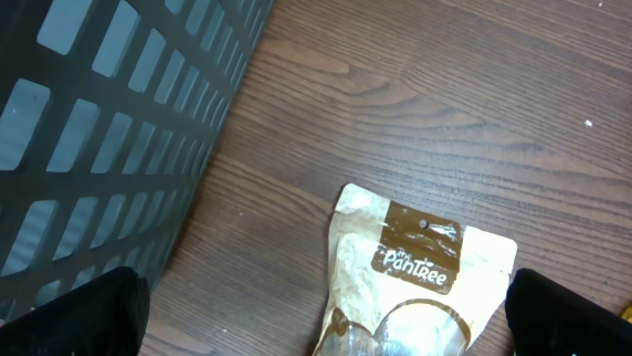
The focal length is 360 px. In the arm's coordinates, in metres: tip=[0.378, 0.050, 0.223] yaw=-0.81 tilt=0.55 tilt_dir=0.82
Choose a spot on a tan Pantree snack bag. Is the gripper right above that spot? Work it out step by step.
Tan Pantree snack bag: pixel (420, 271)
Going straight down, the gripper lands at: (322, 224)
Gap right in the image ≈ 0.082 m
Gap up in the image ≈ -0.035 m
Image right, in the arm's axes = (cos(yaw), sin(yaw)) = (cos(-0.81), sin(-0.81)) = (0.689, -0.724)
Image up, in the arm's axes = (-sin(yaw), cos(yaw)) = (0.724, 0.689)
Move = gap right × image right + gap up × image up = 0.082 × (0.689, -0.724) + (-0.035) × (0.724, 0.689) = (0.031, -0.083) m
Target = tip + move = (0.378, 0.050) + (0.031, -0.083) = (0.409, -0.033) m
Length of the move = √(0.031² + (-0.083)²) = 0.089 m
Lined up (within 0.02 m)? 0.089 ≥ 0.02, so no
